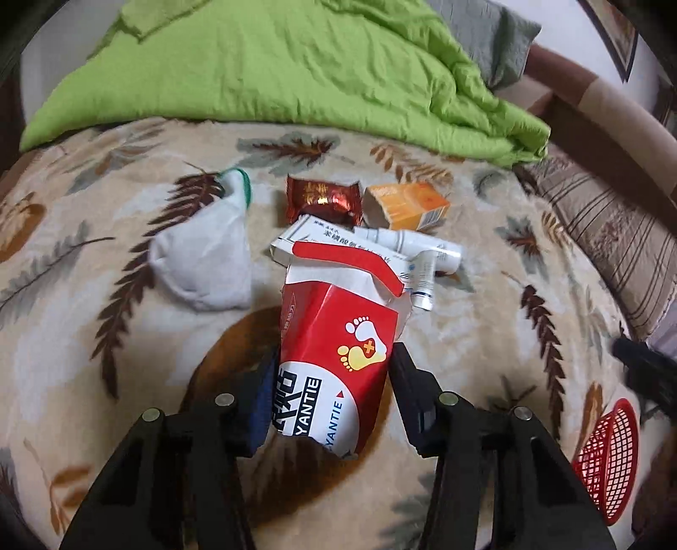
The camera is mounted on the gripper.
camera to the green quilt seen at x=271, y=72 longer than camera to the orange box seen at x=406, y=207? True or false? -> true
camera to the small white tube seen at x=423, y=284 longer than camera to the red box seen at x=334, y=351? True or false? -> true
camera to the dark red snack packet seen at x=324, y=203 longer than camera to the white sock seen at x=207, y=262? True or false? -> true
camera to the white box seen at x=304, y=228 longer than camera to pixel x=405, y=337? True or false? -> true
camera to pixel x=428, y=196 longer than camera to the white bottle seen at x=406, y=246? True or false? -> true
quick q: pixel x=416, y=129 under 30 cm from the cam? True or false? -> false
